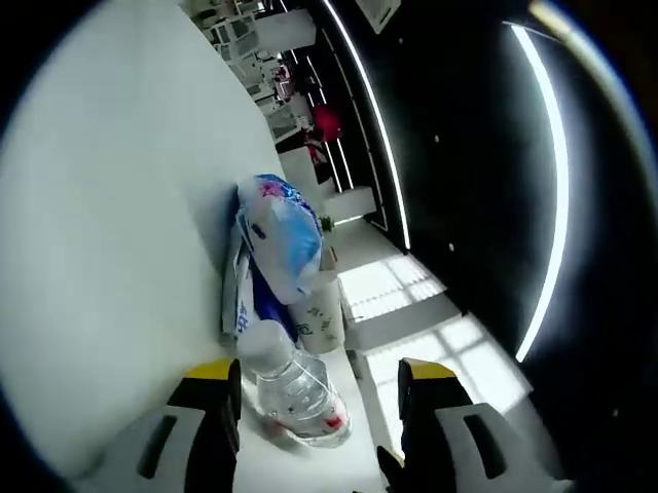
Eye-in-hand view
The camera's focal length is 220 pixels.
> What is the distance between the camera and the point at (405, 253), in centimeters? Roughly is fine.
493 cm.
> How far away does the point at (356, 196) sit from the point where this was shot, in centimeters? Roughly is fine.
571 cm.
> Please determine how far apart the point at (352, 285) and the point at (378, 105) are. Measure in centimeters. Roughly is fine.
372 cm.
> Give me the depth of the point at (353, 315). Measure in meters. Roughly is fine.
3.73 m.
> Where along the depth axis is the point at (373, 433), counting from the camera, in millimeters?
1794 mm.
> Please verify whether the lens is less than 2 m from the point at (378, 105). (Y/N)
N.
